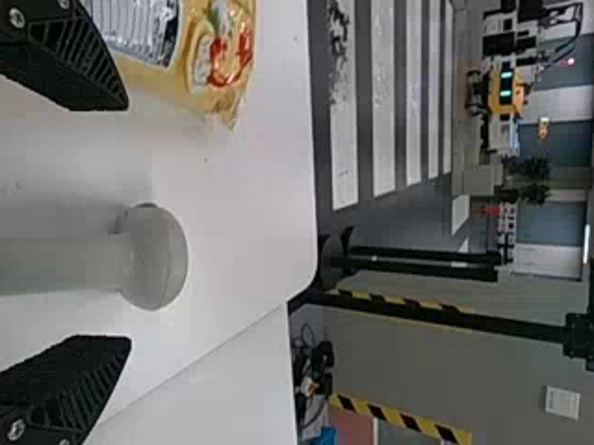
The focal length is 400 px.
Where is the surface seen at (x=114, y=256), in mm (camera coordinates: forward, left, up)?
(240, 111, -21)

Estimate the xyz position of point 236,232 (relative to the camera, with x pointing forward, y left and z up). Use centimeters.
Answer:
(40.7, 6.2, -1.0)

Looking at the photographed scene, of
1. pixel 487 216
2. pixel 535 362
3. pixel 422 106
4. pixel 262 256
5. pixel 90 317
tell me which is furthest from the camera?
pixel 487 216

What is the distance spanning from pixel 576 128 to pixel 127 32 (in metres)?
13.777

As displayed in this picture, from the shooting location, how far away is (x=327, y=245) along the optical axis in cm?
229.7

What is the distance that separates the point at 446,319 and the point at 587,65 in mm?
12979

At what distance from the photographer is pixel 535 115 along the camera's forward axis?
11.745 metres

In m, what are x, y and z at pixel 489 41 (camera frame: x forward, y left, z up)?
(7.760, -3.629, 3.436)

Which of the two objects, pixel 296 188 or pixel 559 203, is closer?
pixel 296 188

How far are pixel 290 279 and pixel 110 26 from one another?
1.190ft

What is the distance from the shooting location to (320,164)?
2249mm

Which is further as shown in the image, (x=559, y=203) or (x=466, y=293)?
(x=559, y=203)

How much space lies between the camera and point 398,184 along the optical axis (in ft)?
11.841

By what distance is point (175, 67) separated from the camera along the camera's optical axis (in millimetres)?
252

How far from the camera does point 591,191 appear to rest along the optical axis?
11372 mm

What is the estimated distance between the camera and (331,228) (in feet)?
7.971

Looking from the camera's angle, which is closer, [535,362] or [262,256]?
[262,256]

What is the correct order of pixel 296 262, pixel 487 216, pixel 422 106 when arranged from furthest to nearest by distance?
pixel 487 216 > pixel 422 106 > pixel 296 262

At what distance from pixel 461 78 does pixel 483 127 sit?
2105 millimetres

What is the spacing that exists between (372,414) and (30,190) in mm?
2422

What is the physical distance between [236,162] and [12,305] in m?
0.233

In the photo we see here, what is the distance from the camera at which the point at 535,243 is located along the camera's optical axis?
12140mm

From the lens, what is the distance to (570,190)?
11.586 m
